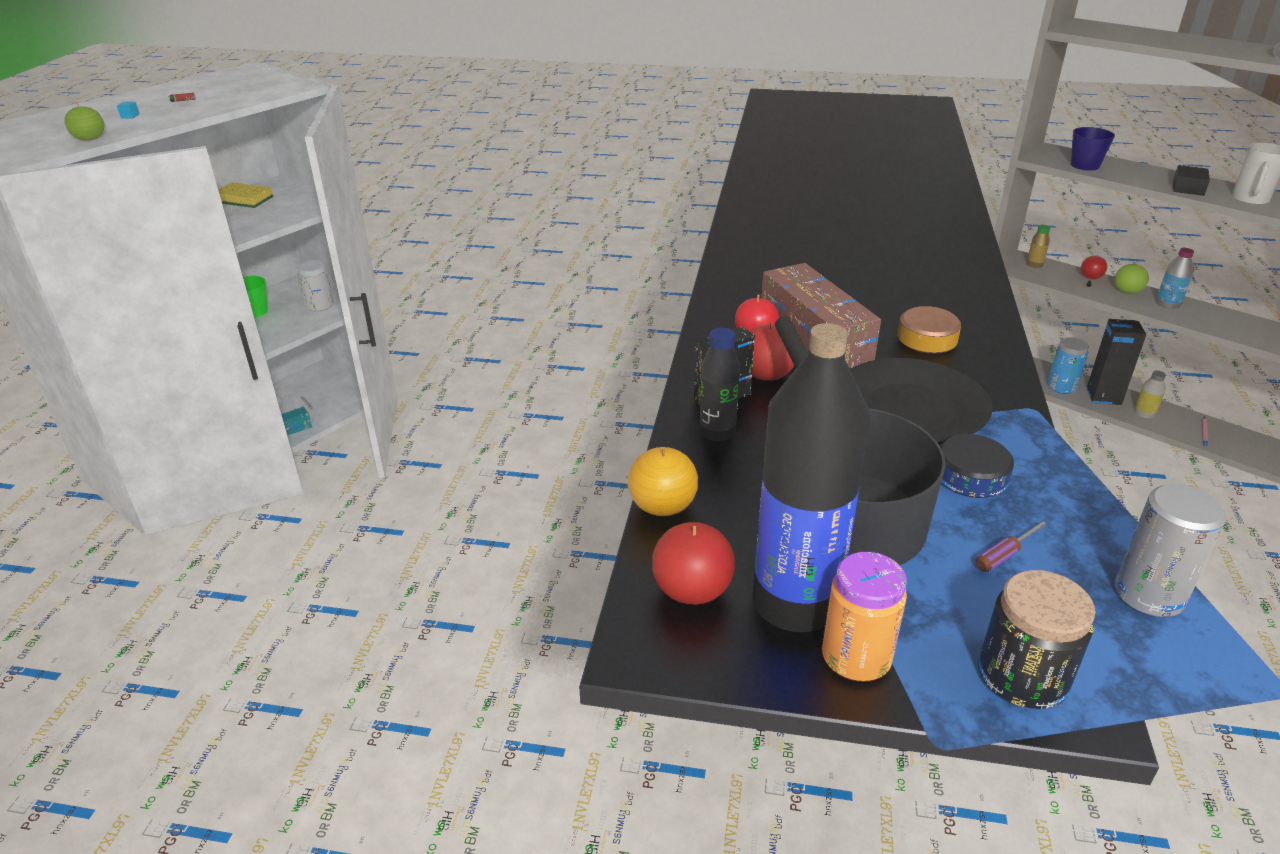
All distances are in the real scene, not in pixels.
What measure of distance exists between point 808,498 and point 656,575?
190 mm

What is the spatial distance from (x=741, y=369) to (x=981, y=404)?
31.0cm

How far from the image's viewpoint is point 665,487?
1.015 m

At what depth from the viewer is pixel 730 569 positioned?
923 millimetres

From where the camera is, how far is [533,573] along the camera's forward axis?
1.995 meters

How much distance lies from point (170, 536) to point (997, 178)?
327.8 centimetres

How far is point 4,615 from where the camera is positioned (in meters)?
1.910

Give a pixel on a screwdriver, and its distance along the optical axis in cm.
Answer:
(1003, 550), 98.3 cm

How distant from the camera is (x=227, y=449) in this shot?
2071 millimetres

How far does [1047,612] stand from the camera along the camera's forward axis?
2.622 feet

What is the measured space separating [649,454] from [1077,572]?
46.6cm

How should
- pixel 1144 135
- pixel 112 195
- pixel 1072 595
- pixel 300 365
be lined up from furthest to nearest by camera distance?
pixel 1144 135, pixel 300 365, pixel 112 195, pixel 1072 595

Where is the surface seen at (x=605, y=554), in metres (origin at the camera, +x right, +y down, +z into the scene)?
(-0.075, 0.277, 2.040)

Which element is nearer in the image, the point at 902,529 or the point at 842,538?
the point at 842,538

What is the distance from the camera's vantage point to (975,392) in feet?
4.034

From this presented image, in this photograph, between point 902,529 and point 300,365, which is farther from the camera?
point 300,365

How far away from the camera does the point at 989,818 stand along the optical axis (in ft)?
5.013

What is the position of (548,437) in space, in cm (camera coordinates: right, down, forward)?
(-23.3, 2.7, 239.2)
